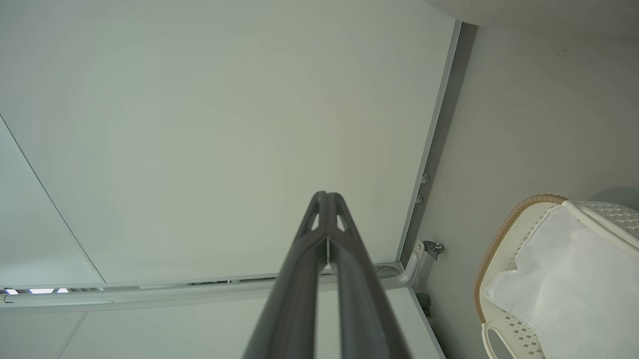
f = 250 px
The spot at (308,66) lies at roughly 618 mm from the camera.
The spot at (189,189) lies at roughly 746 mm from the camera.
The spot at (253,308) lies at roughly 808 mm from the camera.
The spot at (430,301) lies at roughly 902 mm from the camera.
